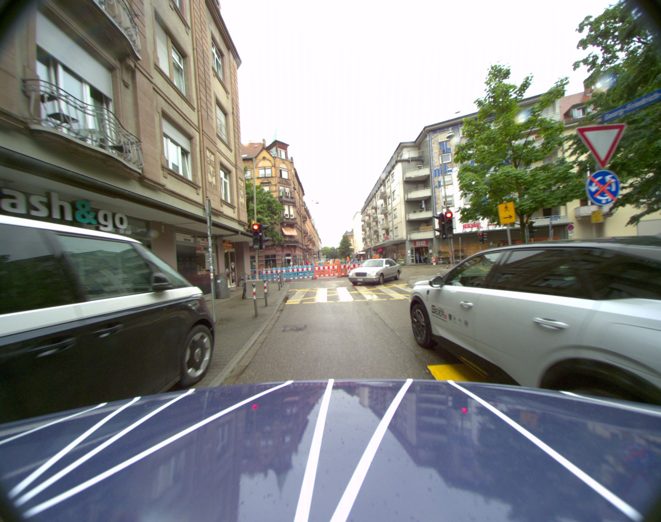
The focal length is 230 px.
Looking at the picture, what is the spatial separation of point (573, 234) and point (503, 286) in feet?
107

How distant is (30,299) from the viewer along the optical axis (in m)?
1.44

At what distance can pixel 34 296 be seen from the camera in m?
1.45

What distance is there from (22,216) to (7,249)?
4.06 metres

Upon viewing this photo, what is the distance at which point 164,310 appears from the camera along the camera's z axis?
256cm

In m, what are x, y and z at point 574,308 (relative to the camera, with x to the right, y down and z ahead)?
(2.47, 0.46, 2.37)

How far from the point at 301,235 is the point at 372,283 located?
119ft

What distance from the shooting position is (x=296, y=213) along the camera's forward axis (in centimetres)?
4167

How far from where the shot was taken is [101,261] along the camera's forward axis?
197cm

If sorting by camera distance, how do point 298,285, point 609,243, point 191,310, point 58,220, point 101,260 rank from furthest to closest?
point 609,243
point 298,285
point 58,220
point 191,310
point 101,260

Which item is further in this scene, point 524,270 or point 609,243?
point 609,243

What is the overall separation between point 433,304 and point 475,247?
2948 cm

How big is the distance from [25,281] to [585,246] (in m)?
36.3

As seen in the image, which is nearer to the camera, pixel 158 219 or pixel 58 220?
pixel 58 220

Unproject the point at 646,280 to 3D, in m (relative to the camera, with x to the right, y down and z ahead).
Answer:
(1.77, 0.10, 1.30)

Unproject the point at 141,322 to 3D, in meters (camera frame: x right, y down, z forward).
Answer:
(-1.81, 0.56, 2.21)

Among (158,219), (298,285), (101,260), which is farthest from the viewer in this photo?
(298,285)

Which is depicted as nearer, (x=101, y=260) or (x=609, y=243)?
(x=101, y=260)

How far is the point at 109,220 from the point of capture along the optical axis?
17.6ft

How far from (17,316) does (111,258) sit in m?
0.85

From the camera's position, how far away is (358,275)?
13129 mm

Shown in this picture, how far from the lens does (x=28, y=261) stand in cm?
149

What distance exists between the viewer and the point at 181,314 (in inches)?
111
